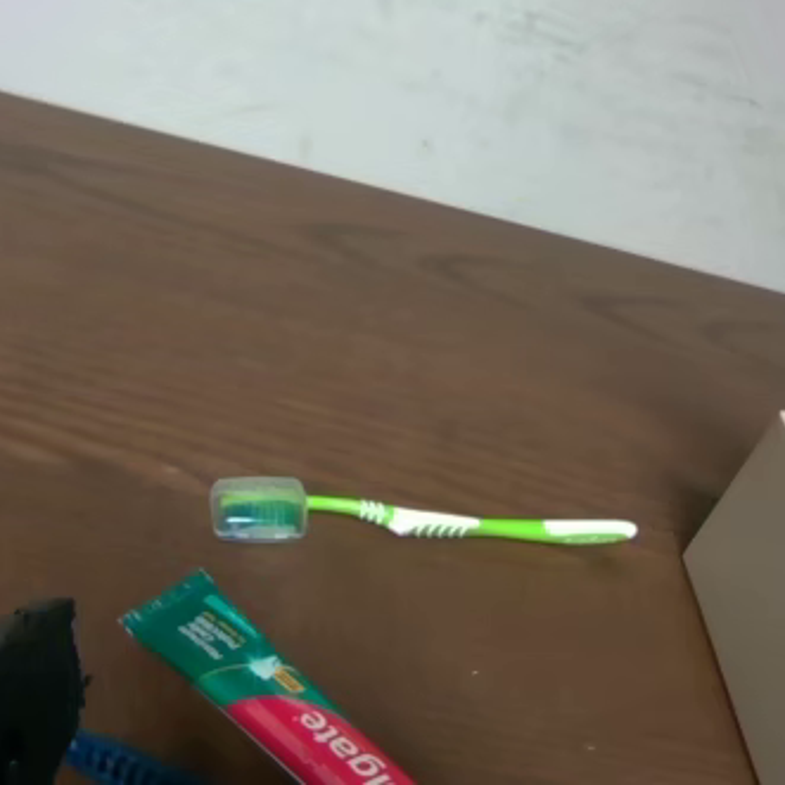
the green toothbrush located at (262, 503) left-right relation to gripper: Left
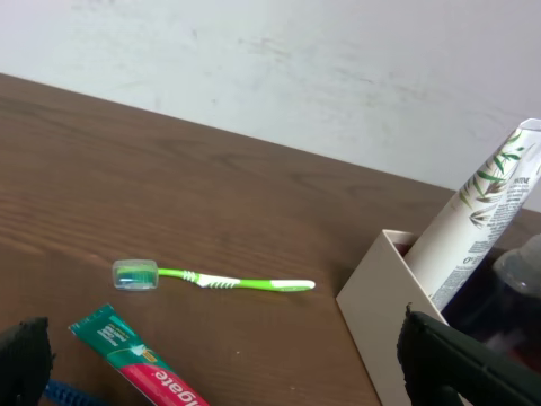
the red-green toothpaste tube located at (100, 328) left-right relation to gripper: Left
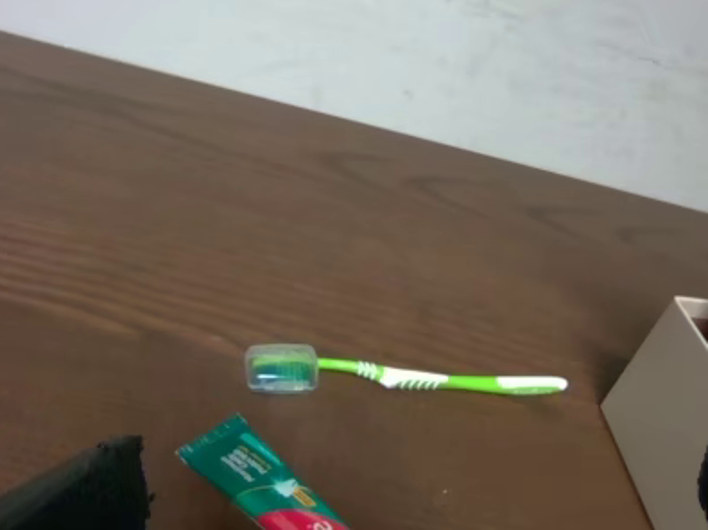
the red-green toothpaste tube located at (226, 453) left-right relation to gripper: Left
